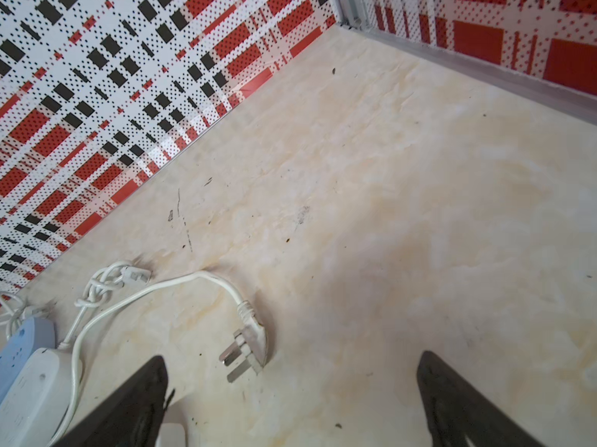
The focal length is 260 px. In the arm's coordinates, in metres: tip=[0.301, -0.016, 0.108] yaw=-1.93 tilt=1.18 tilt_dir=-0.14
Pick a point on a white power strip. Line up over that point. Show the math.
White power strip: at (32, 409)
Where the gripper would land: (360, 398)
Gap right in the image ≈ -0.346 m
Gap up in the image ≈ 0.007 m (measured in the arm's xy plane; from this camera angle, the point appears below the landing spot)
Image right, in the arm's axes = (cos(yaw), sin(yaw)) = (cos(-1.93), sin(-1.93)) = (-0.352, -0.936)
Image up, in the arm's axes = (-sin(yaw), cos(yaw)) = (0.936, -0.352)
Move = gap right × image right + gap up × image up = -0.346 × (-0.352, -0.936) + 0.007 × (0.936, -0.352) = (0.128, 0.321) m
Goal = tip + move = (0.301, -0.016) + (0.128, 0.321) = (0.429, 0.305) m
Length of the move = √(0.128² + 0.321²) = 0.346 m
Lined up to begin with (within 0.02 m)? 0.346 ≥ 0.02, so no
